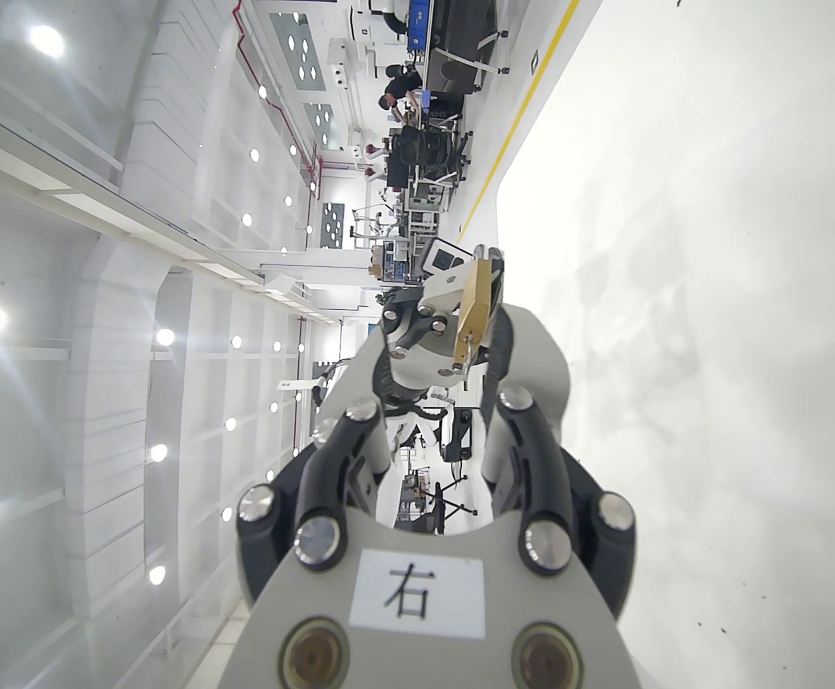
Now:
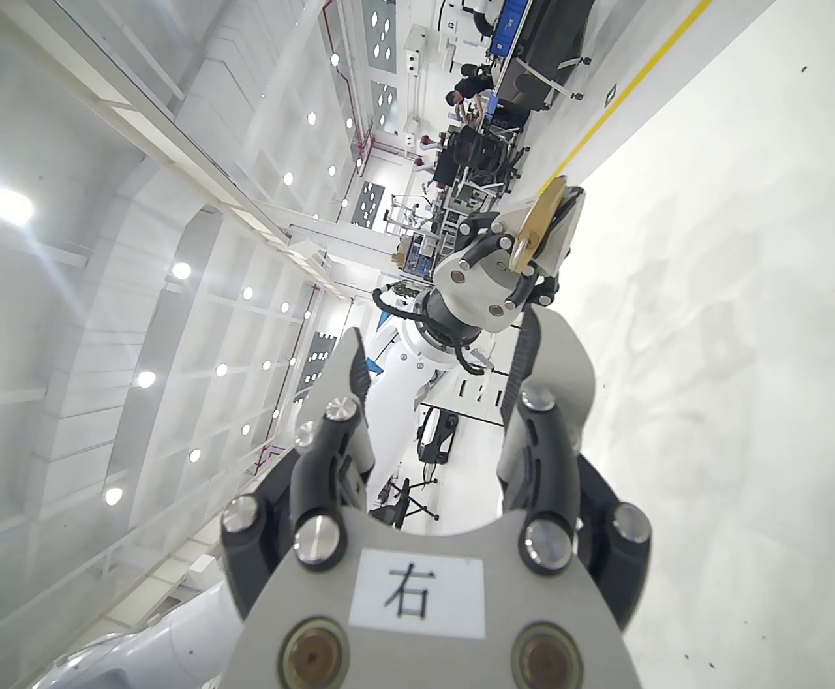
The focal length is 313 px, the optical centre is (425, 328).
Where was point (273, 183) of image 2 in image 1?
[233, 228]
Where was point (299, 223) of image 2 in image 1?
[269, 261]
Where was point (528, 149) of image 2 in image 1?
[471, 133]
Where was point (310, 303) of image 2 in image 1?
[300, 335]
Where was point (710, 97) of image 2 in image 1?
[600, 56]
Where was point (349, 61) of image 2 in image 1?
[277, 90]
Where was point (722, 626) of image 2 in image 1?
[723, 590]
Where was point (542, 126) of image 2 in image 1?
[478, 107]
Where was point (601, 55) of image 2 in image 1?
[517, 24]
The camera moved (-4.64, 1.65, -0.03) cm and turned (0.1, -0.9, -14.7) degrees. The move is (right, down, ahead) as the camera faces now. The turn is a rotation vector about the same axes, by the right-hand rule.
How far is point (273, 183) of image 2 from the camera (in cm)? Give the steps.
In image 1: (233, 228)
Lens distortion: too large to triangulate
Depth ≈ 462.8 cm
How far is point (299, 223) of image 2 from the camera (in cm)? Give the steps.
In image 1: (269, 261)
Lens distortion: small
Without the rotation = (269, 261) rotated by (-0.1, 0.9, 14.7) degrees = (297, 226)
Shift in y = 226 - 223 = 3 px, too small to triangulate
Depth ≈ 514.9 cm
